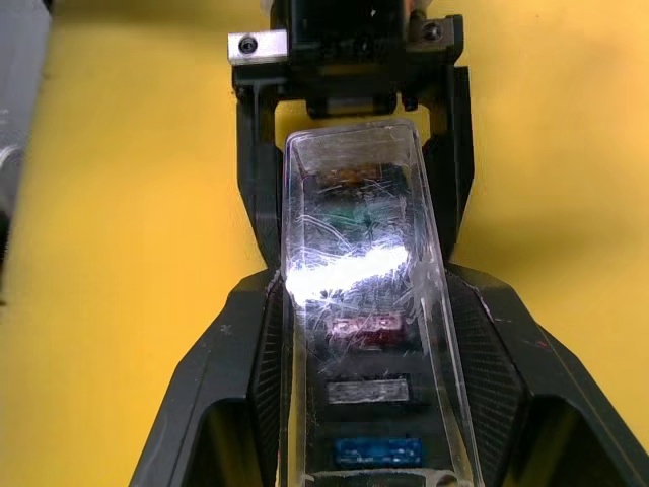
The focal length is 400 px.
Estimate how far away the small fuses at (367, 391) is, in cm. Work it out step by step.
True size ≈ 1.6 cm
Endpoints: (327, 393), (408, 389)
Apparent size = sqrt((408 - 327)^2 + (393 - 389)^2) = 81 px
Distance = focal length * true size / apparent size = 400 * 1.6 / 81 = 7.9 cm
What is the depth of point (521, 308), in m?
0.072
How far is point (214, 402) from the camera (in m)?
0.058
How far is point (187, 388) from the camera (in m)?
0.060
